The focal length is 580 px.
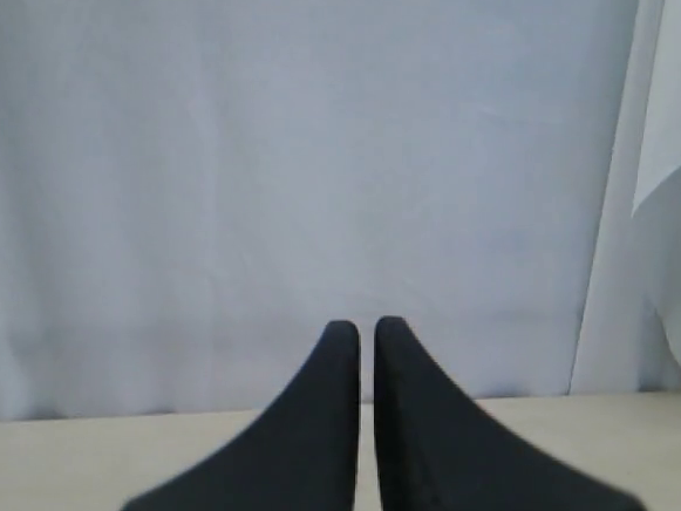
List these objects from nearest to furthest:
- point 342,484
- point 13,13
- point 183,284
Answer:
point 342,484
point 13,13
point 183,284

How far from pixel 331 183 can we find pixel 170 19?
23.6 cm

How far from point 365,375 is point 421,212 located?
0.223 metres

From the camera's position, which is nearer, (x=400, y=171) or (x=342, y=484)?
(x=342, y=484)

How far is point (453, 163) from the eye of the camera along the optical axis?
64.5 centimetres

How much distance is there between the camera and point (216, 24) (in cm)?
58.0

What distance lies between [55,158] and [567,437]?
0.653m

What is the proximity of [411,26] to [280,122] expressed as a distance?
0.170m

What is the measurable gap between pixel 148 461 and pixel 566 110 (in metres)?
0.602

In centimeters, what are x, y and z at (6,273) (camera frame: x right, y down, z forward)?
(-38.5, 2.0, 67.7)

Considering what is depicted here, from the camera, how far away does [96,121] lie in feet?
2.012

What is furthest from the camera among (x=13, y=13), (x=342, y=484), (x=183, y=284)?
(x=183, y=284)

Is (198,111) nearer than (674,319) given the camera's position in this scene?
Yes

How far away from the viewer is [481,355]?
0.741 m

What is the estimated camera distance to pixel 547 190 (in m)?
0.662

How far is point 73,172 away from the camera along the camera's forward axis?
63.4 cm

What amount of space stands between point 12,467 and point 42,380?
0.108m

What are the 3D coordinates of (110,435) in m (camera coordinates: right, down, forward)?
(-0.274, 0.214, 0.710)

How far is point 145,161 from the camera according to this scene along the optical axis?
632 millimetres

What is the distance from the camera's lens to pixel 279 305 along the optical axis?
704 millimetres

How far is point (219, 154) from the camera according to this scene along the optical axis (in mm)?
632

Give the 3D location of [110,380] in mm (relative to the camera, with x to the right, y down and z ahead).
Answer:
(-285, 154, 734)
